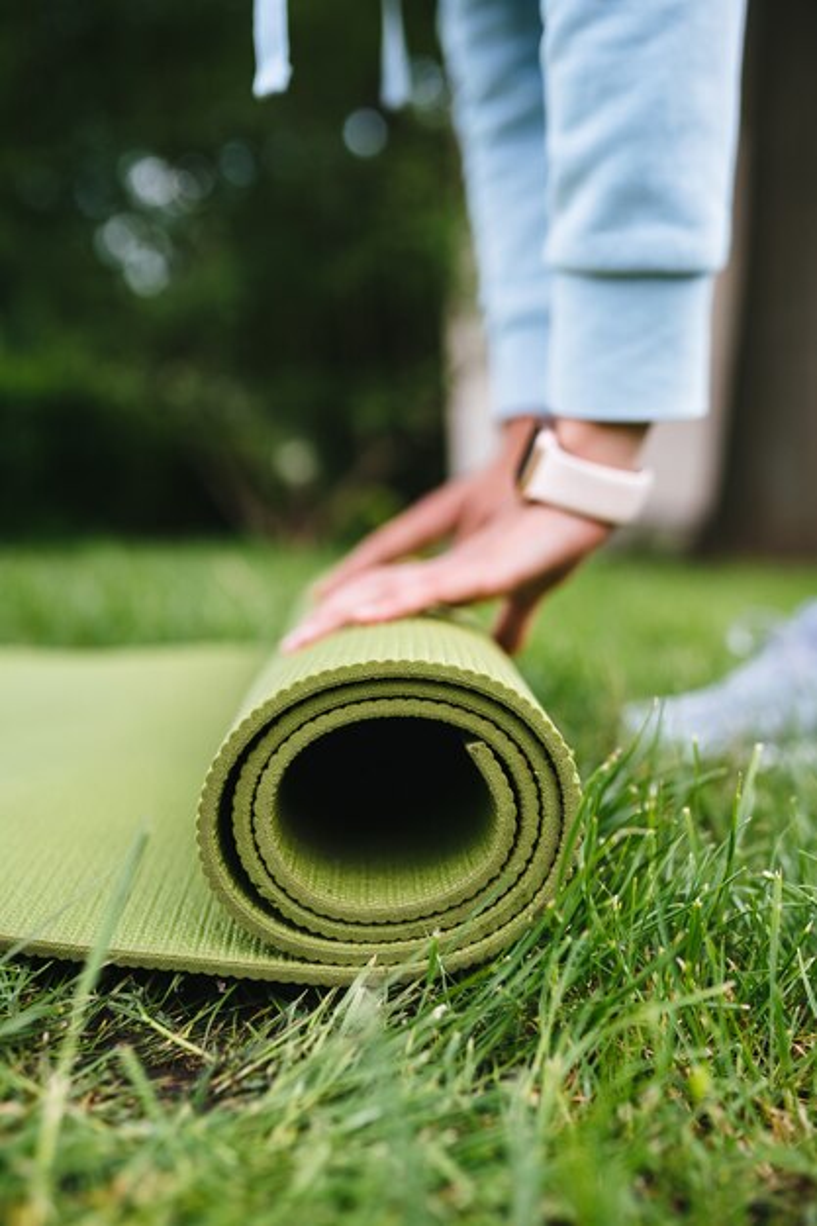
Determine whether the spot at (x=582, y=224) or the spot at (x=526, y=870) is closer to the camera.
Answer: The spot at (x=526, y=870)
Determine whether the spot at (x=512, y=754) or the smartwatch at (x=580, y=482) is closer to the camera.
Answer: The spot at (x=512, y=754)
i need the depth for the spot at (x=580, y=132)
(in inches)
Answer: 31.0 in
